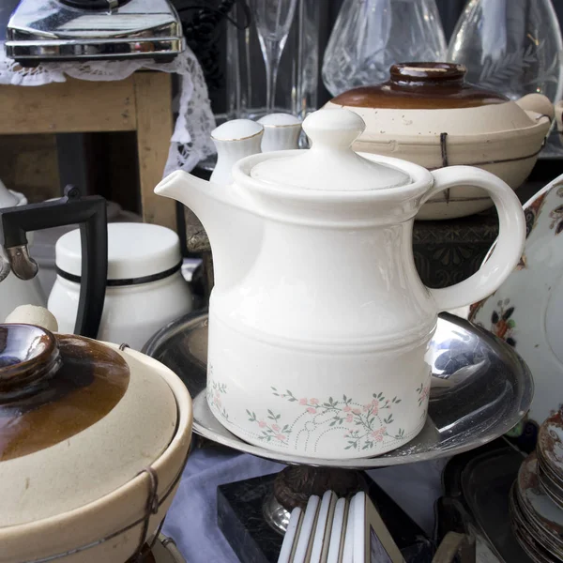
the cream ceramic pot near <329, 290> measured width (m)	0.23
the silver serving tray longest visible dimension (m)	0.30
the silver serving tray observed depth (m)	0.76
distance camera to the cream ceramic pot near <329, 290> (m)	0.66
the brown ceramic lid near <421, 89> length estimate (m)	0.15
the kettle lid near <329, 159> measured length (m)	0.10
